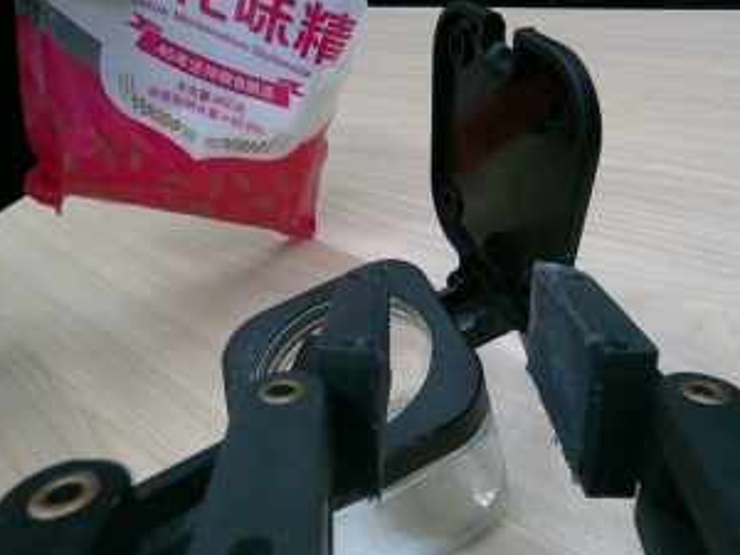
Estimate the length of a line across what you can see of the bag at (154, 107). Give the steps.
True span ≈ 14.3 cm
Endpoints: (23, 107), (334, 107)
Span in the image = 334 - 23 = 311 px
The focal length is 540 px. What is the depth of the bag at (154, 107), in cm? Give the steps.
Depth = focal length * true span / span in the image = 540 * 14.3 / 311 = 24.8 cm
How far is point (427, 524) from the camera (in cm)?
19.8
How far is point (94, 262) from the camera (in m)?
0.39
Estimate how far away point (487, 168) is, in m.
0.15
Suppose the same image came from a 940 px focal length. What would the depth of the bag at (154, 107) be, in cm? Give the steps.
Depth = focal length * true span / span in the image = 940 * 14.3 / 311 = 43.2 cm
